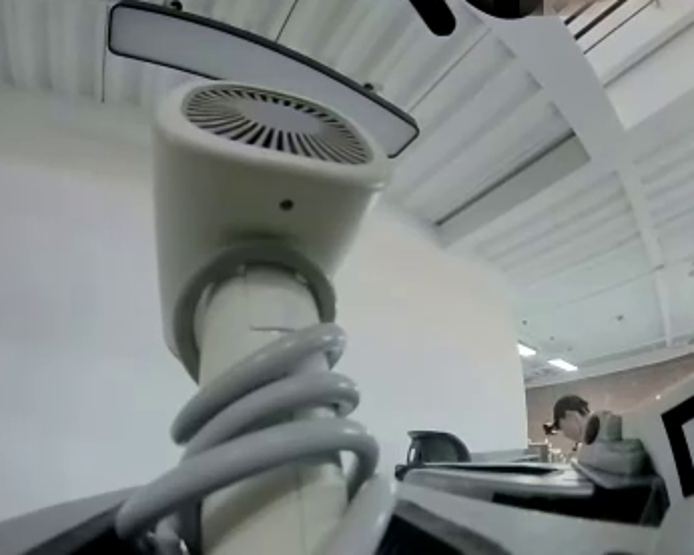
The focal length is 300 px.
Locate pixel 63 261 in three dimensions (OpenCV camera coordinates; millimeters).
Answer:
(-1087, -121, 870)

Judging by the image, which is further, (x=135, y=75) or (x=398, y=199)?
(x=398, y=199)

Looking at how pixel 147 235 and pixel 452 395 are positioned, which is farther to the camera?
pixel 452 395

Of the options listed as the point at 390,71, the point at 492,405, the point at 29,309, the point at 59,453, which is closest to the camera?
the point at 59,453

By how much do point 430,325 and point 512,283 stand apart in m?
1.85

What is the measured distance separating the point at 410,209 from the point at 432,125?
781mm

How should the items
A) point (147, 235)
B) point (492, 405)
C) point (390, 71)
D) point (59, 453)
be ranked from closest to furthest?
1. point (59, 453)
2. point (147, 235)
3. point (390, 71)
4. point (492, 405)

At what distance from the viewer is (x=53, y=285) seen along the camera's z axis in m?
0.81

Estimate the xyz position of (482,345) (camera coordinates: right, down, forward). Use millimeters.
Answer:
(1102, 509, 2409)

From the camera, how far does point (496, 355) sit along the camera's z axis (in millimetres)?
2504

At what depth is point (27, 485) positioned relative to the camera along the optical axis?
1.482 ft

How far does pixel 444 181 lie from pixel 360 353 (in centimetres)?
145.1

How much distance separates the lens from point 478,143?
196.6 centimetres

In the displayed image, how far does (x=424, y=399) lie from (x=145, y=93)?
240.2cm

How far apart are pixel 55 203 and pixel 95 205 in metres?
0.19

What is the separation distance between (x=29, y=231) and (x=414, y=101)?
202.7cm

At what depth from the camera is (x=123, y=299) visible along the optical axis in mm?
957

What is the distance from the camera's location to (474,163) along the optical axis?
6.928 feet

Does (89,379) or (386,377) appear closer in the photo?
(89,379)

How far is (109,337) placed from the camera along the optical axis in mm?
859

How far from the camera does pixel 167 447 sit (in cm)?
80.0

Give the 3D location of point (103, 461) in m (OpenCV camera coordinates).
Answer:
(-0.774, 0.586, 0.648)

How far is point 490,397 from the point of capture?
7.226ft
